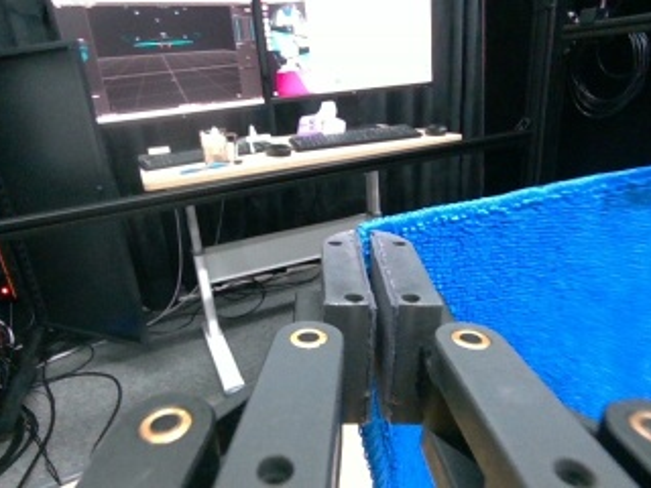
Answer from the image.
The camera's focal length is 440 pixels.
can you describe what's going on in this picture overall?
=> a dark gripper with its two fingers close together is in the foreground, next to a bright blue fuzzy cloth. behind it there's a desk with keyboards and assorted small items, with two lit screens above it. black curtains hang at the back and loose cables lie on the grey floor.
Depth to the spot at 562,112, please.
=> roughly 4.6 ft
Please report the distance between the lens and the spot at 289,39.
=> roughly 5.0 ft
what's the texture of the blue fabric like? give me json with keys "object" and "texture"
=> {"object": "blue fabric", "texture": "fuzzy, like terry cloth"}
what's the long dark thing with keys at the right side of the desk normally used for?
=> it's a keyboard, used for typing on a computer.
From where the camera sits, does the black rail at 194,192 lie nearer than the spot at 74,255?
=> yes
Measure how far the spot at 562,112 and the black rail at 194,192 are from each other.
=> roughly 3.9 ft
